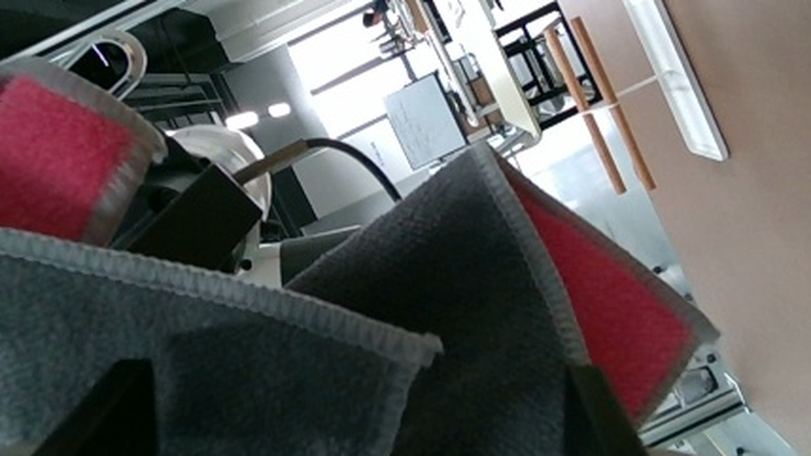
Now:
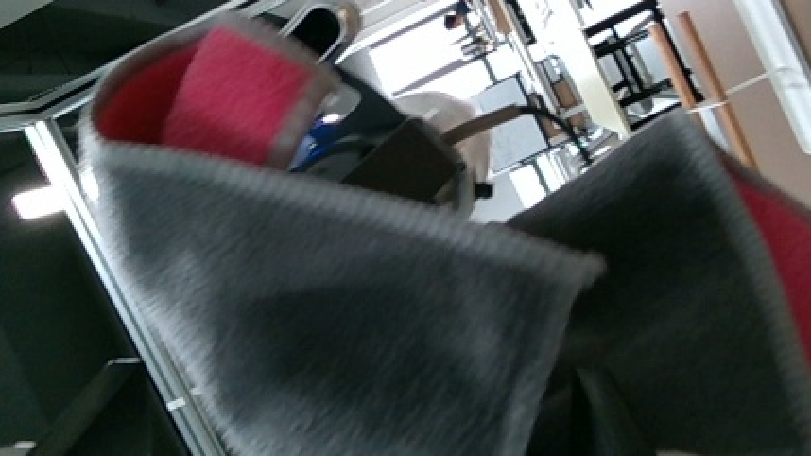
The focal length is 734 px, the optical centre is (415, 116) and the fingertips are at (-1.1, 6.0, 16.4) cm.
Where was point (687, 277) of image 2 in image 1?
[494, 316]
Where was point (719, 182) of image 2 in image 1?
[519, 218]
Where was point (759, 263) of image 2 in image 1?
[555, 295]
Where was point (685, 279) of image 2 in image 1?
[493, 317]
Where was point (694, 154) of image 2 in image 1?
[496, 192]
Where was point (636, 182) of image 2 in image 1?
[443, 221]
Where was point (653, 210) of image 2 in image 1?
[460, 250]
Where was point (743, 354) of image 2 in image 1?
[545, 391]
